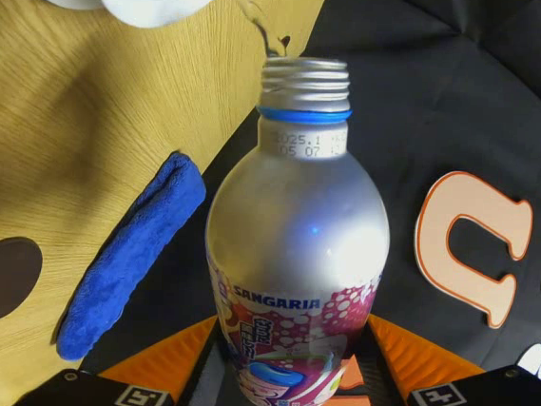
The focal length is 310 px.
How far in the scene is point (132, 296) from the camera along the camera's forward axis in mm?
446

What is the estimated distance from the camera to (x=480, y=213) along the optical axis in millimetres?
471

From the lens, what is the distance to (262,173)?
8.5 cm

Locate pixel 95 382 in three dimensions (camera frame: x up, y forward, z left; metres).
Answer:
(-0.067, 0.070, 0.058)

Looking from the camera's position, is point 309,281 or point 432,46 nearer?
point 309,281

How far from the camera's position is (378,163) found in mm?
467

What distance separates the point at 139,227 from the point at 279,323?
0.23 meters

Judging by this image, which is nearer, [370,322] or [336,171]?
[336,171]

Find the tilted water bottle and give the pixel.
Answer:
[297, 252]

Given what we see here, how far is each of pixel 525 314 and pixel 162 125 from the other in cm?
75.7

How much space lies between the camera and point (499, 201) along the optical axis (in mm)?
479

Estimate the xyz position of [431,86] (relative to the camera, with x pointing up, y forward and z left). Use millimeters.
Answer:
(242, 469, -295)

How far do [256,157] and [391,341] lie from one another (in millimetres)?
96

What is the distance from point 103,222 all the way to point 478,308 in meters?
0.60

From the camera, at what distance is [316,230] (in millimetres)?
79

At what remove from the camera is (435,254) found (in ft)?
1.47

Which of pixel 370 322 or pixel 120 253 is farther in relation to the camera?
pixel 120 253

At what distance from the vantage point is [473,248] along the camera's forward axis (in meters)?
0.46
